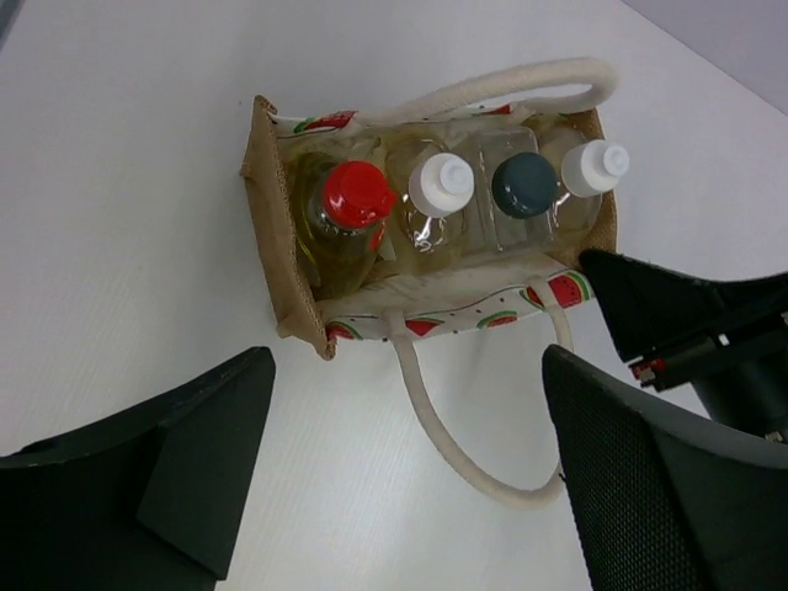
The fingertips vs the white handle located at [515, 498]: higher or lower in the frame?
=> The fingertips are higher in the frame.
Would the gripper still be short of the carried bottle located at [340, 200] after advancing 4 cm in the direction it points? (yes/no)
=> Yes.
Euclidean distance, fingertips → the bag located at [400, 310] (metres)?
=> Distance from the claw tips to the bag located at [400, 310] is estimated at 0.140 m.
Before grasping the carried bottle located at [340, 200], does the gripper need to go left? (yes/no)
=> Yes.
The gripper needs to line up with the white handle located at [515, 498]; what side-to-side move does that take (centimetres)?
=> Relative to the jaws, the side-to-side position of the white handle located at [515, 498] is 5.7 cm right.
